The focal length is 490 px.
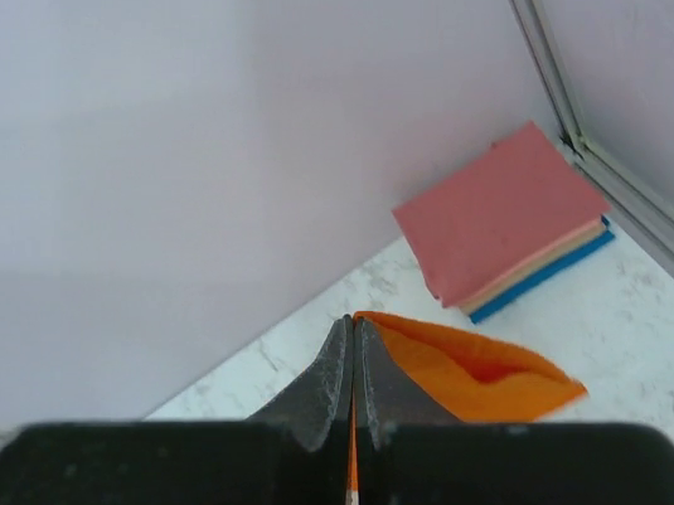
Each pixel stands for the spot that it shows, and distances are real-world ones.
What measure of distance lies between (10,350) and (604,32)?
1.00m

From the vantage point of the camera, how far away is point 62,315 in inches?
32.76

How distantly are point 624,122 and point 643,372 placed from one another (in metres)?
0.32

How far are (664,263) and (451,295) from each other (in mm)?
267

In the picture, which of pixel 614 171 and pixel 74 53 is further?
pixel 614 171

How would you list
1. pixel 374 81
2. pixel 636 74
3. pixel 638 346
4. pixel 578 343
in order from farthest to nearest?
pixel 374 81 > pixel 578 343 > pixel 638 346 > pixel 636 74

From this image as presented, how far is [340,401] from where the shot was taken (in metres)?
0.09

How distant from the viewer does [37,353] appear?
87.6cm

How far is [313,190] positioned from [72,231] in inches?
14.11

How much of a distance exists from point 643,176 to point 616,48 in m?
0.23

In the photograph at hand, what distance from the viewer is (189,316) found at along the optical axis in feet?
2.95

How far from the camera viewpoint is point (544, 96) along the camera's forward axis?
76.3cm

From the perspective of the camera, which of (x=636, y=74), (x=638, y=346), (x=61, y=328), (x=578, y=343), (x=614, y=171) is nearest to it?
(x=636, y=74)

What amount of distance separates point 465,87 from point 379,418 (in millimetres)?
725

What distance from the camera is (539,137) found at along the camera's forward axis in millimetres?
717

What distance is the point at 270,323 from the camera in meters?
0.96

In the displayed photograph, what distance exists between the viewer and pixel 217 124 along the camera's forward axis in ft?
2.23

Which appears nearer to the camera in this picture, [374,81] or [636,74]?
[636,74]

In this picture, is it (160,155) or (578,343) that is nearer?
(578,343)

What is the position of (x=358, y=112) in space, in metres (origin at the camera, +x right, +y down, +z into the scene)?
(0.032, -0.201, 0.712)

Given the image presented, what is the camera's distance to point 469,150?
0.80 meters

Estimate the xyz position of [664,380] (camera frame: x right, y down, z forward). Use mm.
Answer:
(364, 143, 523)

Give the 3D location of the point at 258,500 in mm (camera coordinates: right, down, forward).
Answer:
(-5, 16, 32)
